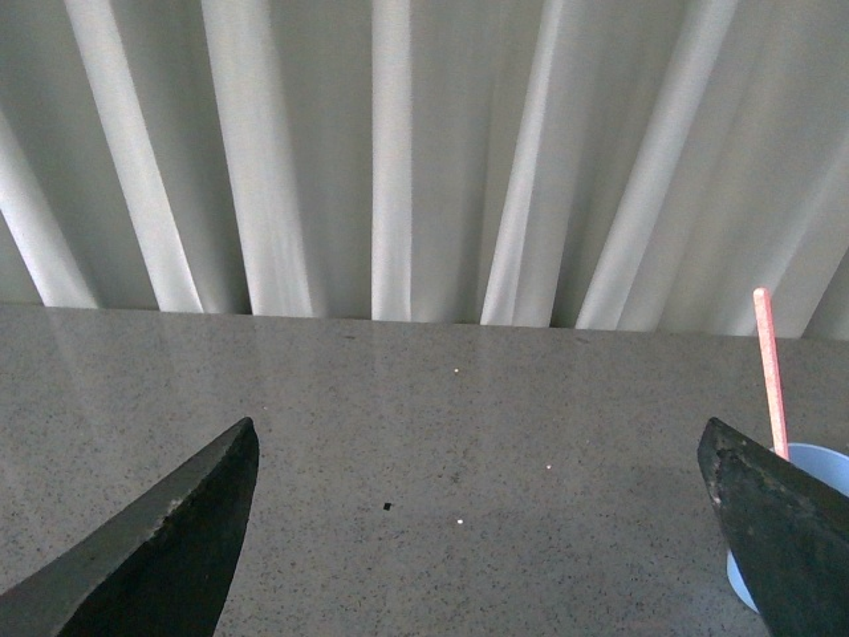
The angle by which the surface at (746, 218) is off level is 82°.
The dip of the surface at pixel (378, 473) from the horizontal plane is 0°.
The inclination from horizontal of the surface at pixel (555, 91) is 82°.
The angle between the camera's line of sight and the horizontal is 31°.
